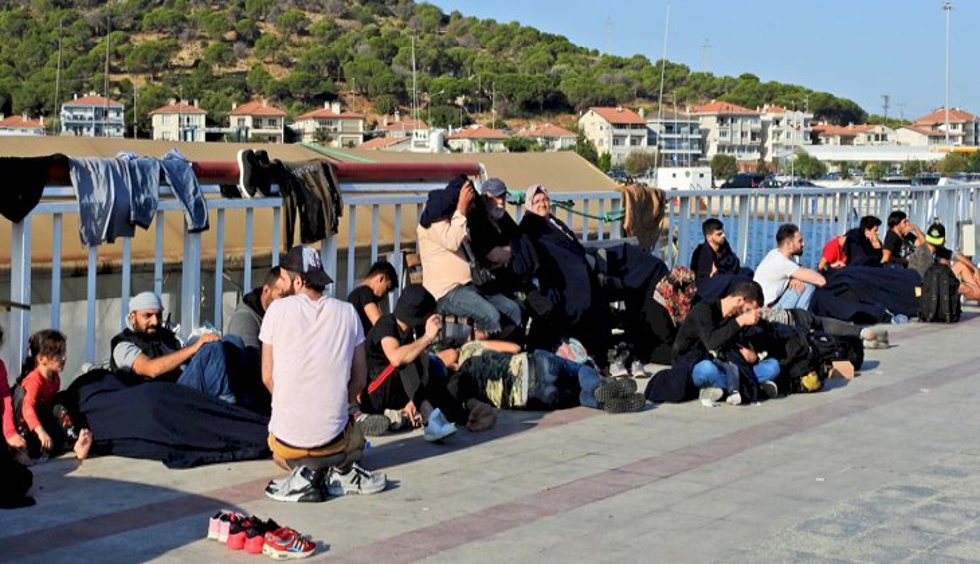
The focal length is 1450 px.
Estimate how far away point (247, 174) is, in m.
9.430
